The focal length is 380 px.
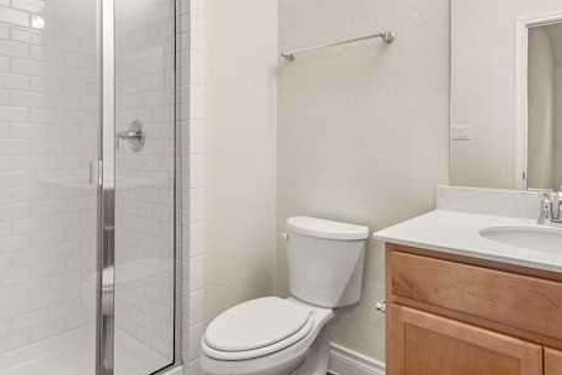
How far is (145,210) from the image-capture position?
5.98 feet

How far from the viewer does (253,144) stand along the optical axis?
6.62 ft

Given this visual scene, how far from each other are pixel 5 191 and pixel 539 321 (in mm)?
2270

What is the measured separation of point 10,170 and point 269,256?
1.36m

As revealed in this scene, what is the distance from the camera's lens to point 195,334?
5.93 ft

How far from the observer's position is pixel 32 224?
207cm

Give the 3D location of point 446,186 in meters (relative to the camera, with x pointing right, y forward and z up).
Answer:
(0.67, 1.46, 0.00)

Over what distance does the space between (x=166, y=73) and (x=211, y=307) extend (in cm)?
112

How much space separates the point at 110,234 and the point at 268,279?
863 mm

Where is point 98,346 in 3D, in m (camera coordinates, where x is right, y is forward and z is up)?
(-0.76, 1.72, -0.67)

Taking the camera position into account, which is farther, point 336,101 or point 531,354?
point 336,101

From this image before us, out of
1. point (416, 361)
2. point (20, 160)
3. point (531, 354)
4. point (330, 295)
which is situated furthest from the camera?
point (20, 160)

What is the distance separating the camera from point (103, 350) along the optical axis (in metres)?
1.70

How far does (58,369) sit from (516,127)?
88.3 inches

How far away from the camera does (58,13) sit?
6.40ft

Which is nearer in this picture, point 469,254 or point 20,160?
point 469,254

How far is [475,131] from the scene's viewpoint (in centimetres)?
139

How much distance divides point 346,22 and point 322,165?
711 millimetres

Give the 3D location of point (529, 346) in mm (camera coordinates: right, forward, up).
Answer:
(609, 888, -387)

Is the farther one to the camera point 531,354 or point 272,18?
point 272,18

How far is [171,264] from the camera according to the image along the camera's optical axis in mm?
1834

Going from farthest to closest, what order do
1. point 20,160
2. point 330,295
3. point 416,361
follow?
point 20,160 → point 330,295 → point 416,361

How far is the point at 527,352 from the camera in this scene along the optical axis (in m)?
0.89
